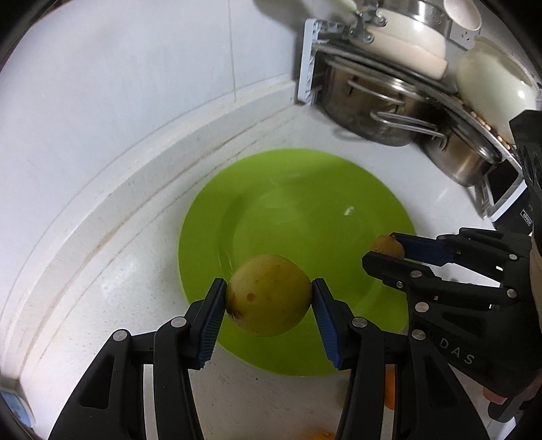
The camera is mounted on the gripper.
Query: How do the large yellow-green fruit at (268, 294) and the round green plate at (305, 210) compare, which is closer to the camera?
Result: The large yellow-green fruit
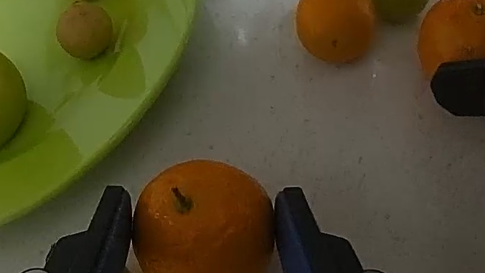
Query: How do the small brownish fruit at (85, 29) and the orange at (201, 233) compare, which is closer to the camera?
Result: The orange
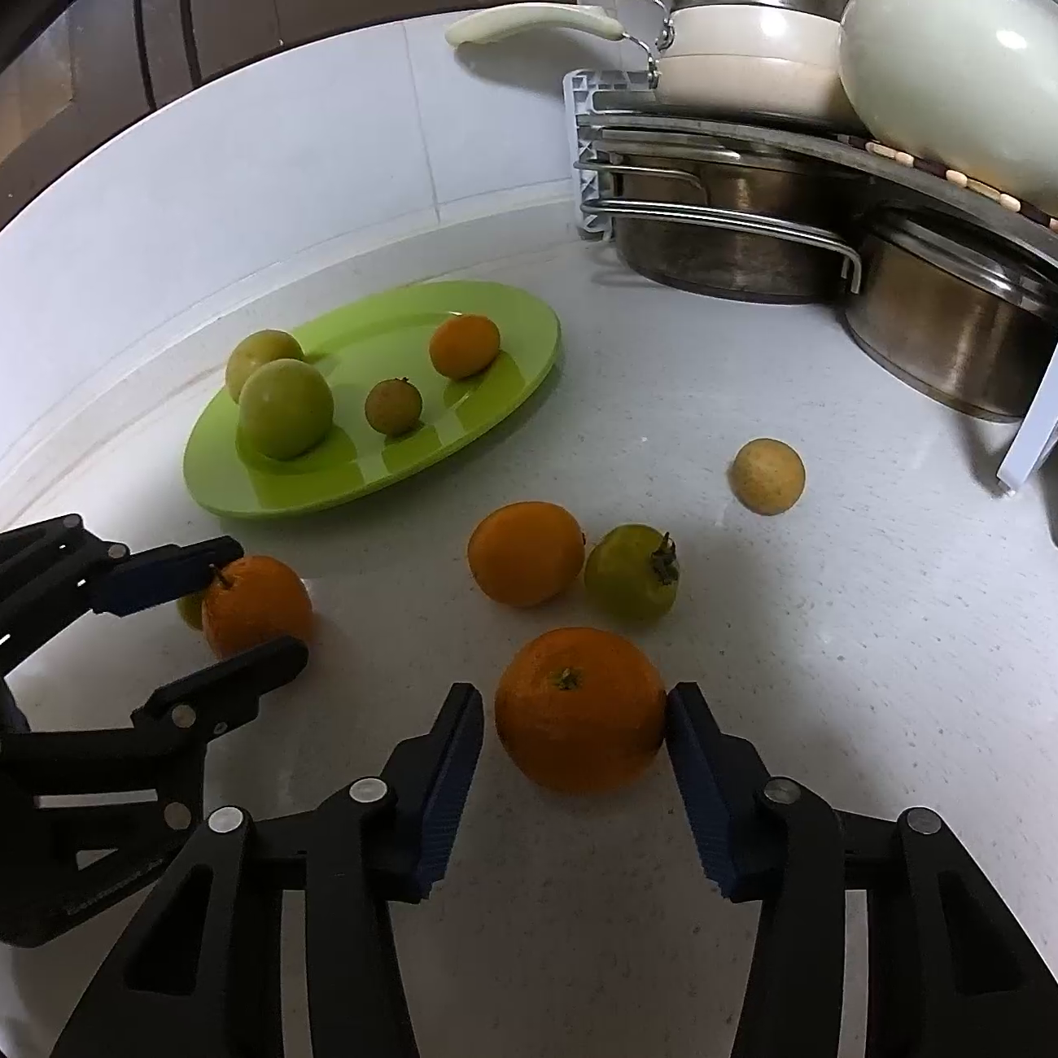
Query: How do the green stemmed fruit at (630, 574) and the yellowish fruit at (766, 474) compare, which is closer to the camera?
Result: The green stemmed fruit
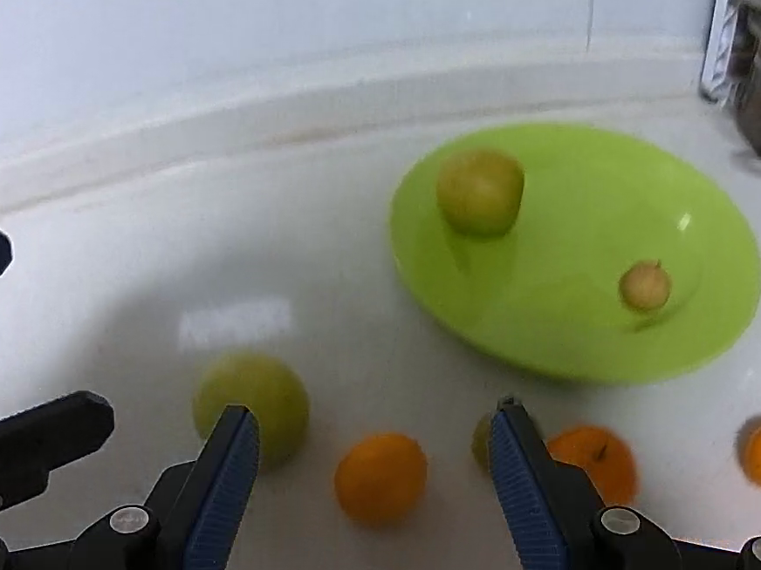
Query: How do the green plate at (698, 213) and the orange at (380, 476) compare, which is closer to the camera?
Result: The orange
